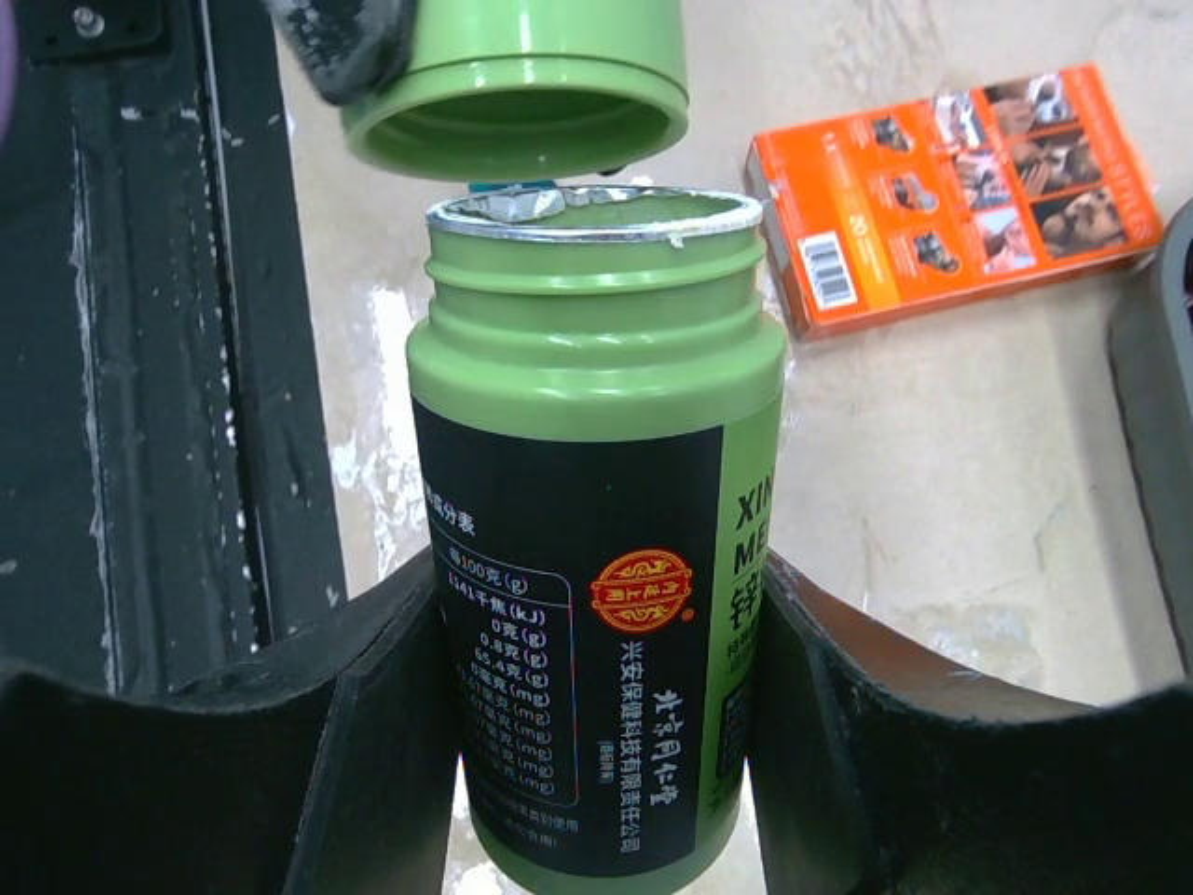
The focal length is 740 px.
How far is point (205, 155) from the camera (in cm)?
36.7
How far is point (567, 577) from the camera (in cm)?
8.6
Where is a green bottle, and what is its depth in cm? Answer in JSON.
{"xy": [593, 355], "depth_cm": 7.7}
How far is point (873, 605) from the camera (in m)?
0.327
